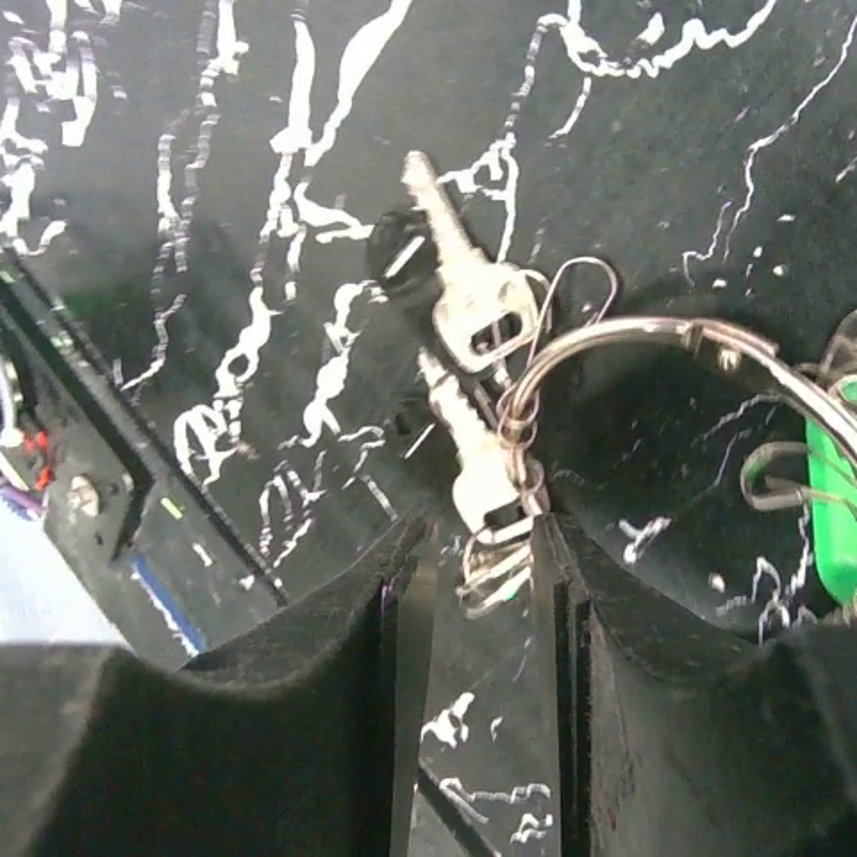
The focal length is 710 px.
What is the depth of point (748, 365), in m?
0.13
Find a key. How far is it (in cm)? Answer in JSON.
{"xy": [488, 313], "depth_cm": 16.6}
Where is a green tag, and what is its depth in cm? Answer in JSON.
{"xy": [845, 540], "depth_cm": 13.3}
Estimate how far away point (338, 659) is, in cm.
7.6
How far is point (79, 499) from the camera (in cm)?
32.2
